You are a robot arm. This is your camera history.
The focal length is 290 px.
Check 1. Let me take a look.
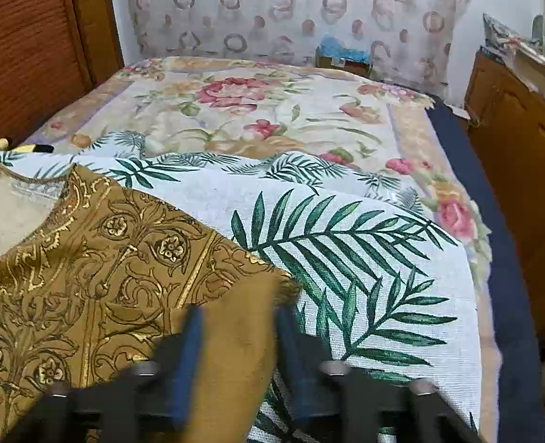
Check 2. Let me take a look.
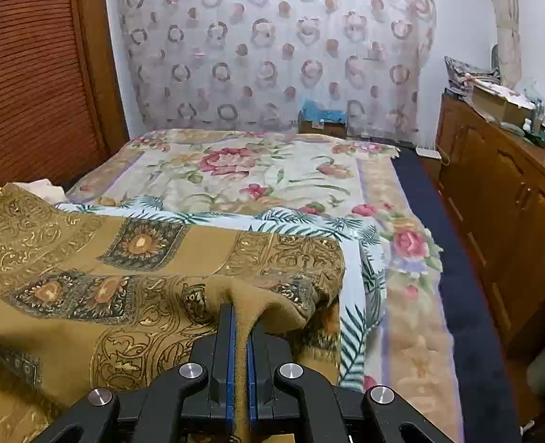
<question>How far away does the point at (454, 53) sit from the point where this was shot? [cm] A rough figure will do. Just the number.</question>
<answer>157</answer>
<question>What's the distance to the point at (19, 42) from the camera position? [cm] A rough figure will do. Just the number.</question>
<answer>62</answer>
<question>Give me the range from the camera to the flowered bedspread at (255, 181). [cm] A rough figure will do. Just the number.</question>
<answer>101</answer>
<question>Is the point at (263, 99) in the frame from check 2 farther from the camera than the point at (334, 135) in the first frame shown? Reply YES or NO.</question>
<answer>YES.</answer>
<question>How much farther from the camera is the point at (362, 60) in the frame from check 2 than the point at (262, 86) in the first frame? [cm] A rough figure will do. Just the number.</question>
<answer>81</answer>
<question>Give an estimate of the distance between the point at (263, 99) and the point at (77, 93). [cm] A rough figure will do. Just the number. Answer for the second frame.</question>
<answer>126</answer>
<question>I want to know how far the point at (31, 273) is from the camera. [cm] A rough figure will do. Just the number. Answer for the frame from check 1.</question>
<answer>13</answer>
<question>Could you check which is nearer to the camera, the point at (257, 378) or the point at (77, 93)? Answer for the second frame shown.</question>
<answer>point at (257, 378)</answer>
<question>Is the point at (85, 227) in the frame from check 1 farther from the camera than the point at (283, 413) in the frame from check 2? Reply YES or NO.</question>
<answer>YES.</answer>
